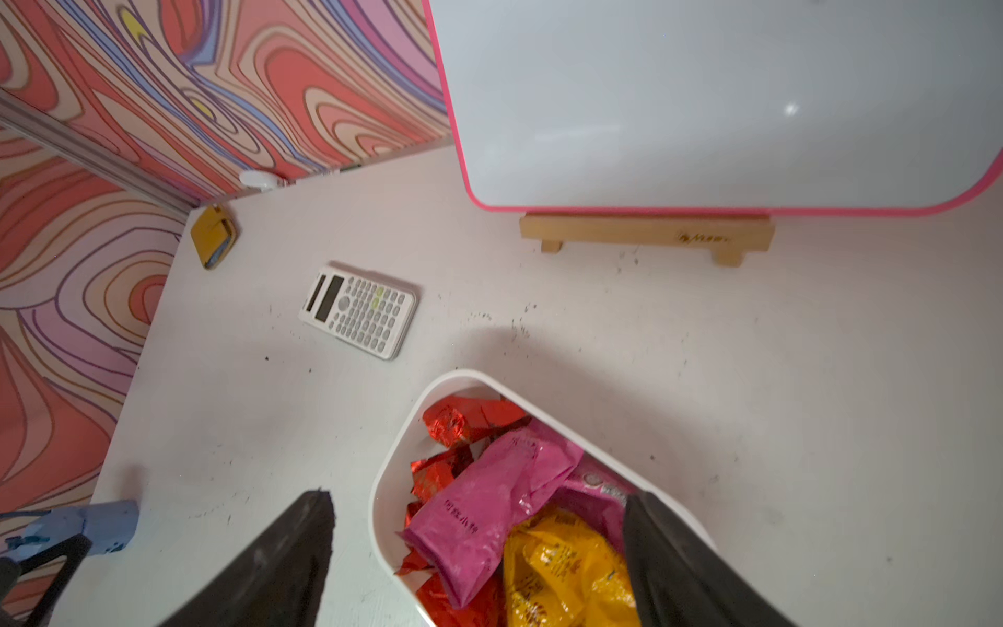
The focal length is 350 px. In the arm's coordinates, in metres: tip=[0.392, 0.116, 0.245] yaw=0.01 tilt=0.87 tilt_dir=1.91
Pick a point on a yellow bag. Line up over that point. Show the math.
Yellow bag: at (566, 571)
Going straight down, the gripper lands at: (578, 474)
Gap right in the picture ≈ -0.007 m
Gap up in the picture ≈ -0.050 m
Picture right, in the arm's axes = (cos(yaw), sin(yaw)) = (cos(0.01), sin(0.01)) = (1.000, 0.010)
Picture up, in the arm's axes = (-sin(yaw), cos(yaw)) = (-0.010, 1.000)
Move = gap right × picture right + gap up × picture up = -0.007 × (1.000, 0.010) + (-0.050) × (-0.010, 1.000) = (-0.007, -0.050) m
New position = tip + move = (0.392, 0.116) + (-0.007, -0.050) = (0.385, 0.066) m
Length of the move = √((-0.007)² + (-0.050)²) = 0.050 m
Lined up before moving (within 0.02 m)? 0.050 ≥ 0.02, so no
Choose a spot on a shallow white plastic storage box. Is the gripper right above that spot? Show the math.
Shallow white plastic storage box: at (416, 449)
Going straight down, the gripper lands at: (578, 474)
Gap right in the picture ≈ -0.150 m
Gap up in the picture ≈ 0.013 m
Picture right, in the arm's axes = (cos(yaw), sin(yaw)) = (cos(0.01), sin(0.01)) = (1.000, 0.010)
Picture up, in the arm's axes = (-sin(yaw), cos(yaw)) = (-0.010, 1.000)
Move = gap right × picture right + gap up × picture up = -0.150 × (1.000, 0.010) + 0.013 × (-0.010, 1.000) = (-0.150, 0.011) m
New position = tip + move = (0.392, 0.116) + (-0.150, 0.011) = (0.242, 0.127) m
Length of the move = √((-0.150)² + 0.011²) = 0.150 m
Lined up (within 0.02 m)? 0.150 ≥ 0.02, so no
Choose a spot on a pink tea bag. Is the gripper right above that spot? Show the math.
Pink tea bag: at (457, 530)
Going straight down, the gripper lands at: (578, 474)
Gap right in the picture ≈ -0.069 m
Gap up in the picture ≈ -0.029 m
Picture right, in the arm's axes = (cos(yaw), sin(yaw)) = (cos(0.01), sin(0.01)) = (1.000, 0.010)
Picture up, in the arm's axes = (-sin(yaw), cos(yaw)) = (-0.010, 1.000)
Move = gap right × picture right + gap up × picture up = -0.069 × (1.000, 0.010) + (-0.029) × (-0.010, 1.000) = (-0.069, -0.030) m
New position = tip + move = (0.392, 0.116) + (-0.069, -0.030) = (0.323, 0.086) m
Length of the move = √((-0.069)² + (-0.030)²) = 0.075 m
Lined up (within 0.02 m)? 0.075 ≥ 0.02, so no
